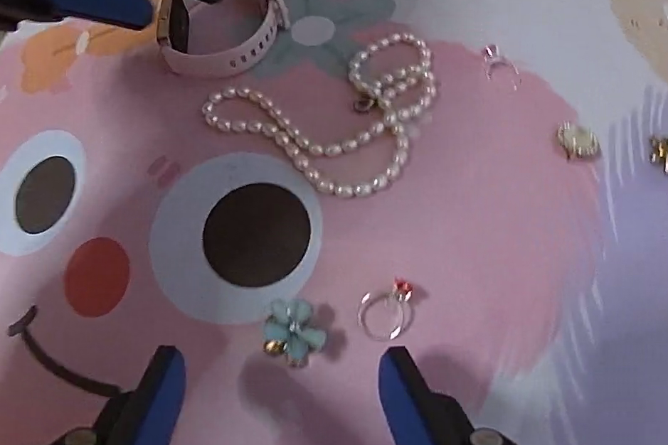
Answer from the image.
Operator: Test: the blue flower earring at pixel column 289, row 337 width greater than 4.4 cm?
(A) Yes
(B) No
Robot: B
